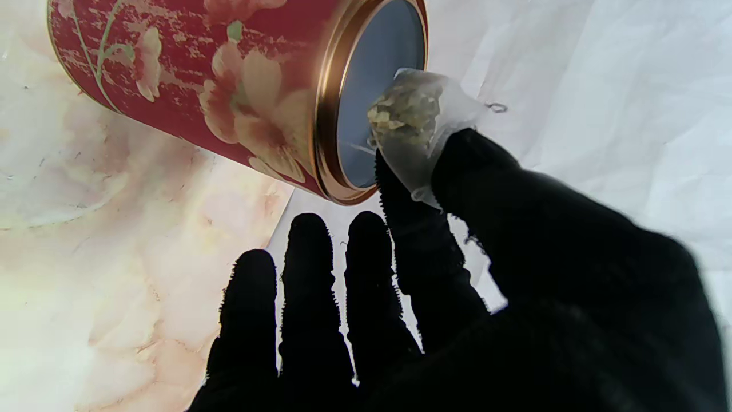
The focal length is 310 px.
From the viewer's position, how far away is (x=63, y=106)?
0.577 feet

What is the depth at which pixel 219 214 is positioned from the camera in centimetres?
30.8

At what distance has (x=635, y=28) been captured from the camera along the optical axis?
0.32m

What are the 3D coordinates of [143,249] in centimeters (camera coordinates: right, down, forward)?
(-18.3, 3.8, 24.9)

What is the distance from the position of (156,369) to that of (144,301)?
0.09 m

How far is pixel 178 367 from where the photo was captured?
32.1cm

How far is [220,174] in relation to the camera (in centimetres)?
29.2

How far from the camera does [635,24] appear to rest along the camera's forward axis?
31.9cm

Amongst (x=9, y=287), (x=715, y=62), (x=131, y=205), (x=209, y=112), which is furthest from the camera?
(x=715, y=62)

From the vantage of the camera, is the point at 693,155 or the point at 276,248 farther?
the point at 276,248

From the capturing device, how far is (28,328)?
0.19 m

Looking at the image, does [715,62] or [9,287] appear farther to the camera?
[715,62]

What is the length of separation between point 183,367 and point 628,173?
47.3 cm

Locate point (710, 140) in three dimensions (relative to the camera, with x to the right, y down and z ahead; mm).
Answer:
(291, -53, 263)

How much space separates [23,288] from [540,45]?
0.49 metres

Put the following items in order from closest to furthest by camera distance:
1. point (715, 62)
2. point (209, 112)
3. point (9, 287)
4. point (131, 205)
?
1. point (209, 112)
2. point (9, 287)
3. point (131, 205)
4. point (715, 62)

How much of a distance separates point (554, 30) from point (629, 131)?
0.15 m

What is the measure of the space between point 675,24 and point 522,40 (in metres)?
0.14

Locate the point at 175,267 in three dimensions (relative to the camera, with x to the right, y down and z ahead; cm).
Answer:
(-17.7, 5.9, 28.1)

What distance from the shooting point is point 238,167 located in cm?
31.0

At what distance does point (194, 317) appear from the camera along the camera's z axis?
0.32m

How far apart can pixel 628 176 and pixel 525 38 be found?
193 millimetres

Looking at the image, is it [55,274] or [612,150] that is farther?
[612,150]
